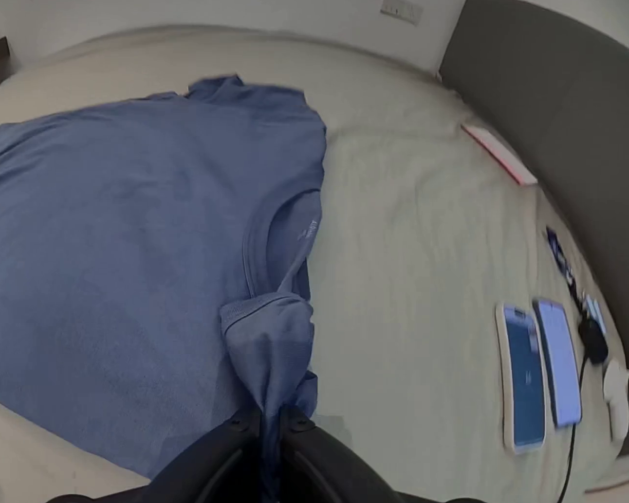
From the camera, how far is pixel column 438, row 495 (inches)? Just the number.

5.2

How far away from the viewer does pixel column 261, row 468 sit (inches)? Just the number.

2.9

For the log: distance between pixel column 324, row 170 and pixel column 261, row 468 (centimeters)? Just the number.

29.7

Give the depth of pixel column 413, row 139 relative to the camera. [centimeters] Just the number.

44.7

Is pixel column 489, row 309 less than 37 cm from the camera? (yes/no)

yes

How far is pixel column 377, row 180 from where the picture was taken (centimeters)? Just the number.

33.2

